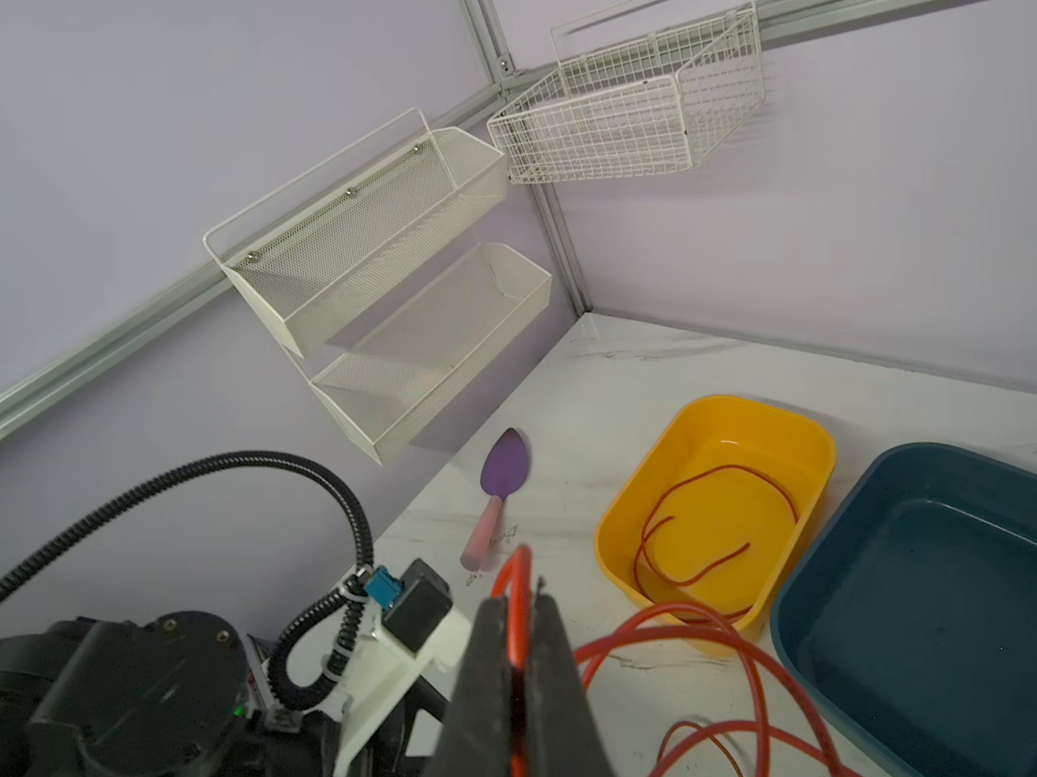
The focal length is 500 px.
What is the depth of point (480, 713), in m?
0.066
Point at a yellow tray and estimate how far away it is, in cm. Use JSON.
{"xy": [726, 509], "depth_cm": 53.8}
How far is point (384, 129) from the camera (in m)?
0.679
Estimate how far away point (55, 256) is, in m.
0.489
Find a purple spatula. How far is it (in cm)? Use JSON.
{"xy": [508, 463], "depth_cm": 71.1}
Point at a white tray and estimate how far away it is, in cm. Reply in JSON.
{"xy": [335, 236], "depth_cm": 63.4}
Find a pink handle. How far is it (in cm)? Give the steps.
Pixel: (478, 543)
Opposite edges: (466, 569), (501, 499)
Span in the image = √((501 − 466)² + (569 − 499)²) = 78 px
True span ≈ 9.6 cm
Distance from the camera = focal length × true span ÷ span in the image = 500 × 9.6 ÷ 78 = 61.5 cm
